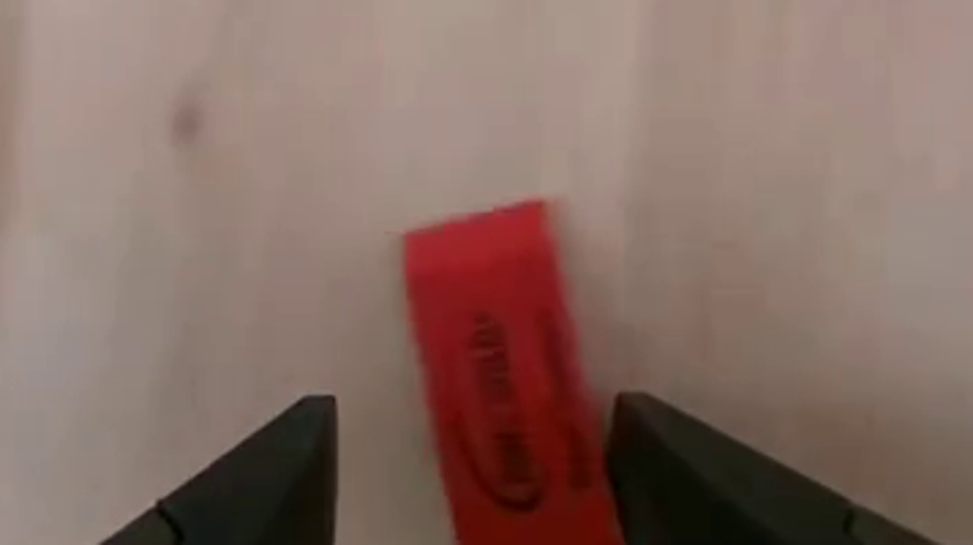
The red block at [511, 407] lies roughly 0.4 cm from the fingertips.
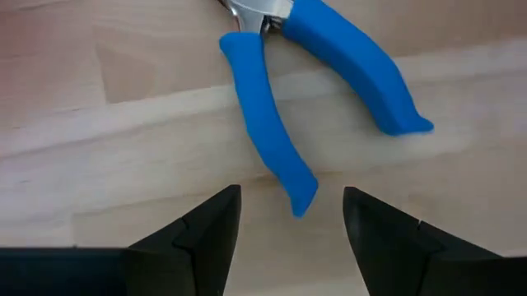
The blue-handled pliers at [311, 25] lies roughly 6.6 cm from the fingertips.
